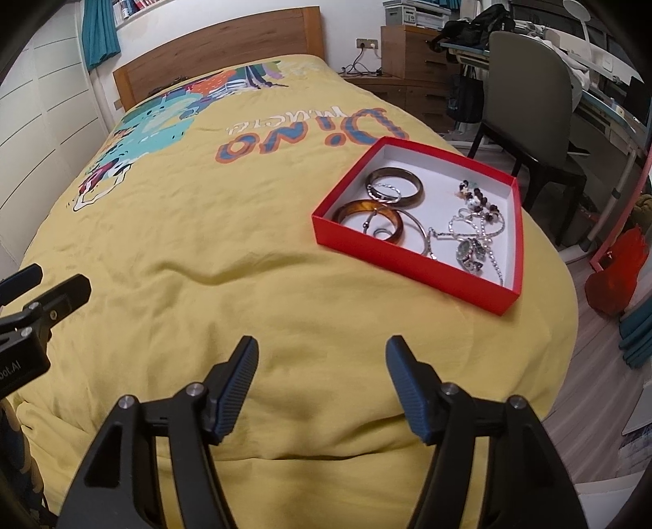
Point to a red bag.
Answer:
(620, 277)

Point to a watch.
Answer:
(469, 250)

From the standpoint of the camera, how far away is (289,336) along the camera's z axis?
191mm

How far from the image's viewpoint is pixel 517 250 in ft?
0.63

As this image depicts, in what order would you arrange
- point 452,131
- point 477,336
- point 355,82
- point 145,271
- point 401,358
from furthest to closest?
1. point 452,131
2. point 355,82
3. point 145,271
4. point 477,336
5. point 401,358

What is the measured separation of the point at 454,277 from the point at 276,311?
0.496 ft

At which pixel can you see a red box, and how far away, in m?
(412,259), 0.196 m

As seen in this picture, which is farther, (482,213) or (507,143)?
(507,143)

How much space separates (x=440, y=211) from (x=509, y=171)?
152.6 centimetres

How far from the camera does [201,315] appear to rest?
0.649 feet

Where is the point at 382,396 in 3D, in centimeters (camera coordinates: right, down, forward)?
(4.0, 8.2, 14.9)

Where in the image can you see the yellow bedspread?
[204,228]

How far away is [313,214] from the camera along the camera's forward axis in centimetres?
23.2

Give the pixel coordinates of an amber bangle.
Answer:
(395, 221)

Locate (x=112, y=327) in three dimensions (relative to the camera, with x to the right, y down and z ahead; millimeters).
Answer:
(-232, 59, 200)

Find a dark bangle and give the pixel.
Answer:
[394, 183]

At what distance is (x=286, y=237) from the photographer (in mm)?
259

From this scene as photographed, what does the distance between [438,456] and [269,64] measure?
62.63 inches

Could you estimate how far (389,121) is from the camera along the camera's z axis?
0.45 metres

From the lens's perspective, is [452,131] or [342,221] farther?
[452,131]

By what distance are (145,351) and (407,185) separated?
1.153 ft

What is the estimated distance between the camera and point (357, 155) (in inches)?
13.70

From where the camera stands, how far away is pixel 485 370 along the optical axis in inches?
6.29
